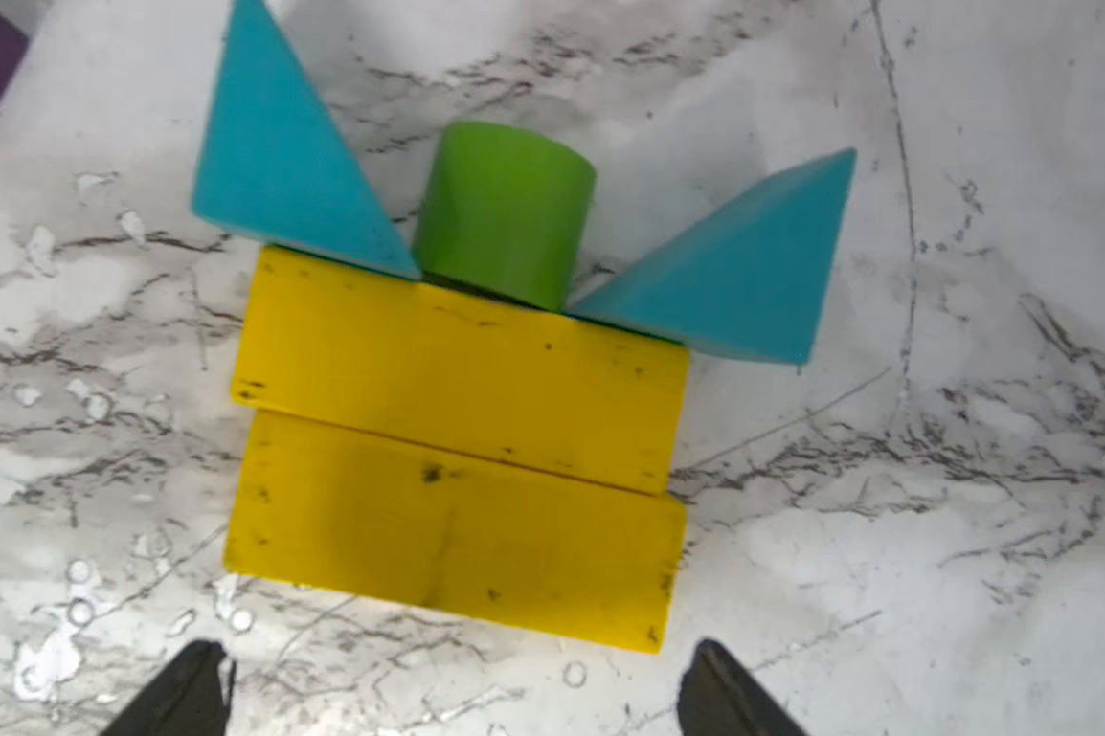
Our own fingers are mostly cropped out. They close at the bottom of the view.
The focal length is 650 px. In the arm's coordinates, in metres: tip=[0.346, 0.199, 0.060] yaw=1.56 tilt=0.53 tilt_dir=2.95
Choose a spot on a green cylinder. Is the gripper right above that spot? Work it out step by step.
Green cylinder: at (507, 211)
Going straight down, the gripper lands at: (446, 608)
Gap right in the picture ≈ 0.010 m
Gap up in the picture ≈ 0.073 m
Picture right, in the arm's axes = (cos(yaw), sin(yaw)) = (cos(1.56), sin(1.56)) = (0.011, 1.000)
Picture up, in the arm's axes = (-sin(yaw), cos(yaw)) = (-1.000, 0.011)
Move = gap right · picture right + gap up · picture up = 0.010 · (0.011, 1.000) + 0.073 · (-1.000, 0.011) = (-0.073, 0.011) m
Goal = tip + move = (0.346, 0.199) + (-0.073, 0.011) = (0.273, 0.210) m
Length of the move = √((-0.073)² + 0.011²) = 0.074 m
Lined up (within 0.02 m)? 0.074 ≥ 0.02, so no
